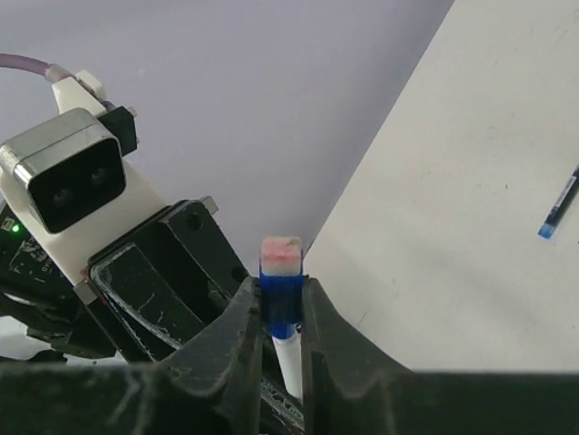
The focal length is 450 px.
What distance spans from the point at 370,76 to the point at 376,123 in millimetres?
81

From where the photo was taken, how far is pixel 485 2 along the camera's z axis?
2.054 ft

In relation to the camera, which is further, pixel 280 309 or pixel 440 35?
pixel 440 35

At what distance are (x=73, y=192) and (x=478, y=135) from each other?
1.521ft

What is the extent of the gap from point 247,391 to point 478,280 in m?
0.411

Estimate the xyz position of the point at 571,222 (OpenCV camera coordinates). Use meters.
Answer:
(0.241, 0.005, 0.384)

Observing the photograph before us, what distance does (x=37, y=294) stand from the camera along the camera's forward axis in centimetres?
25.7

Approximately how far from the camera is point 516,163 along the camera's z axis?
463 mm

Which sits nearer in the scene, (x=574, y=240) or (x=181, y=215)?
(x=181, y=215)

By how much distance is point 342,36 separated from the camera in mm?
737

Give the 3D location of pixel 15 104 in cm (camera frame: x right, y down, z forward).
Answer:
(-38.1, -15.8, 62.9)

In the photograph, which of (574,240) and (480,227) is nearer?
(574,240)

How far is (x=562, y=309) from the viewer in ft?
1.175

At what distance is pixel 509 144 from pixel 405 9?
0.383 m

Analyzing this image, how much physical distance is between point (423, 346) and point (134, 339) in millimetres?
336

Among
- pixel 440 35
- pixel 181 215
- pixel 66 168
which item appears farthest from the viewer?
pixel 440 35

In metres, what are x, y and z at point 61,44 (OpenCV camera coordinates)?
(-0.313, -0.236, 0.622)

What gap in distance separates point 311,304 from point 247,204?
666 millimetres

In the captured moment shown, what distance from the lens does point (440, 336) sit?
17.63 inches

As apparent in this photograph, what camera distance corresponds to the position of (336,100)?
0.768 metres

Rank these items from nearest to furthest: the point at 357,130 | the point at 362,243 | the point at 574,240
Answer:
the point at 574,240
the point at 362,243
the point at 357,130

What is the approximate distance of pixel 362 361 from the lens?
0.081 metres

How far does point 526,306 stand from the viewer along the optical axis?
0.386 metres
